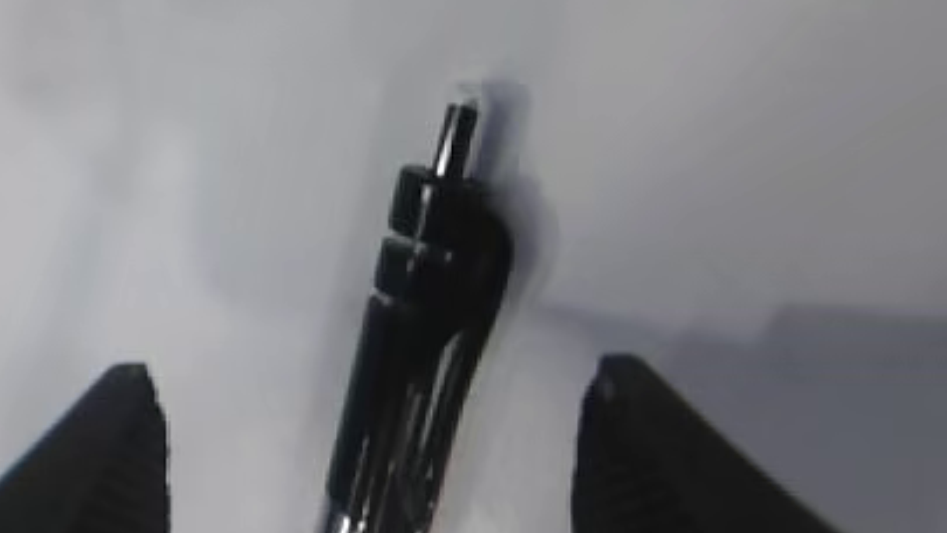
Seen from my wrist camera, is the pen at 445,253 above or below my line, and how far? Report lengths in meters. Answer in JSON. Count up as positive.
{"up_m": 0.005}
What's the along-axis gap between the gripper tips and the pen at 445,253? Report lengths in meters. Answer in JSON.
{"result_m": 0.020}
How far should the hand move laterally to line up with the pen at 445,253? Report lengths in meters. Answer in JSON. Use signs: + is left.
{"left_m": -0.010}
